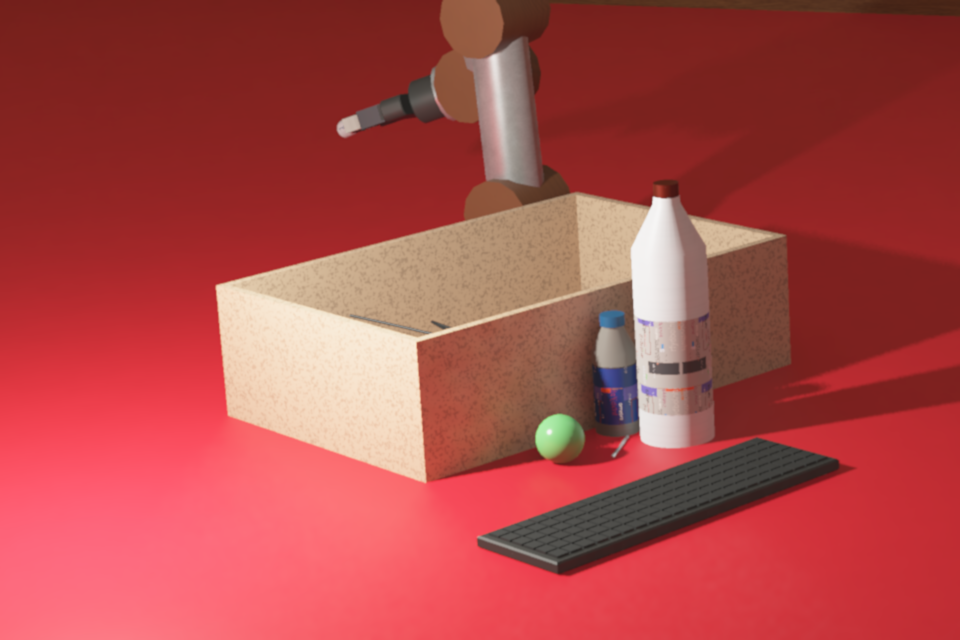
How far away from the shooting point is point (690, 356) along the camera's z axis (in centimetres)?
338.4

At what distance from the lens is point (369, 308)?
3749mm

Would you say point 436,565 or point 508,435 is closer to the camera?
point 436,565

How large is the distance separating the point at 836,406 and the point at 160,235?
1446mm

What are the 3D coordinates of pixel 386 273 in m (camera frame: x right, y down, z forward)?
(-0.121, -0.060, 3.757)

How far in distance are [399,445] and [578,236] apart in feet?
2.25

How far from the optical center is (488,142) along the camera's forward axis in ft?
13.27

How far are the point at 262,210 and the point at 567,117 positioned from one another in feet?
2.56

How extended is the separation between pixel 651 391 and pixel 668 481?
186 mm

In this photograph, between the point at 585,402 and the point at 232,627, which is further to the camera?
the point at 585,402

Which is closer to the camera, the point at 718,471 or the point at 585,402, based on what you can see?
the point at 718,471

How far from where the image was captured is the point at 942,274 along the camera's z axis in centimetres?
407.5

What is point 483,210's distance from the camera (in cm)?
405.7

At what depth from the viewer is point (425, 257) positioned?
3794mm

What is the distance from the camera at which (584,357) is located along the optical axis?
347.3cm

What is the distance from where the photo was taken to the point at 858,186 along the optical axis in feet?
15.14

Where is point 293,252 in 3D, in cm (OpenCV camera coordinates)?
(-28.6, -10.3, 443.4)

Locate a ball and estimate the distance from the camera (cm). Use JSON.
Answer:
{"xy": [560, 438], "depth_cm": 335.2}
